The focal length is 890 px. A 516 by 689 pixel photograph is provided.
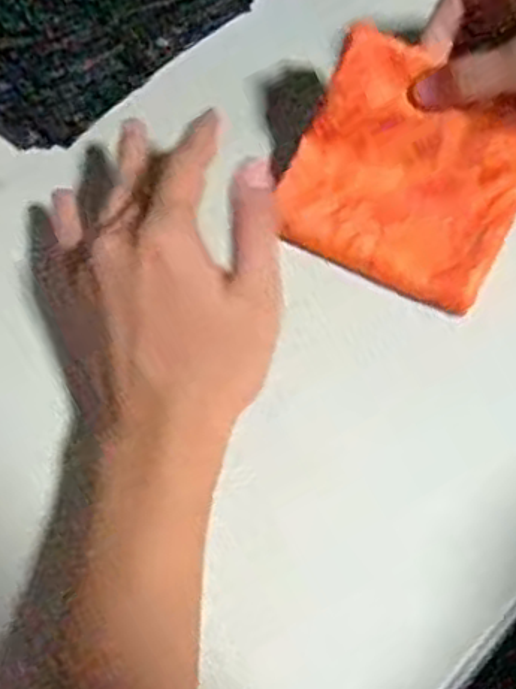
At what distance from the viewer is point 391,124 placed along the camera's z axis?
454 millimetres

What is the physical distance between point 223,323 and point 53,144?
19.1 centimetres

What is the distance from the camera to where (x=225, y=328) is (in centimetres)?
38.6

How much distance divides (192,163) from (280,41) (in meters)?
0.280

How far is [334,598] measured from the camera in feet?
1.317

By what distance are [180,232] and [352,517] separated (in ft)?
0.512

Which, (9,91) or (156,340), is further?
(9,91)

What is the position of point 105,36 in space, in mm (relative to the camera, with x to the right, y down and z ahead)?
(-81, -168, 510)

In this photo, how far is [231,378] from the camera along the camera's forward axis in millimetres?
390

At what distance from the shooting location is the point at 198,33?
517 millimetres

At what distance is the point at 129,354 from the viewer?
1.277 feet

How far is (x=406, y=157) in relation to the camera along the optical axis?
0.457 metres

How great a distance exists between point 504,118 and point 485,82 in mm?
35

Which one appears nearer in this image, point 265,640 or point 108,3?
point 265,640

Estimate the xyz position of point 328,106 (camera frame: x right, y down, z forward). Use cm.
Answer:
(3.7, -12.0, 45.5)

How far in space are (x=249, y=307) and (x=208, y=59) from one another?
12.98 inches

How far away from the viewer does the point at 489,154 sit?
448 millimetres

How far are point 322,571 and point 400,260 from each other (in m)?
0.160

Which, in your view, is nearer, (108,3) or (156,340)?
(156,340)

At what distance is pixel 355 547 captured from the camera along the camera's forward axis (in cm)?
41.7

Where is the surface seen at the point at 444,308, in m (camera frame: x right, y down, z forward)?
(0.097, -0.018, 0.450)
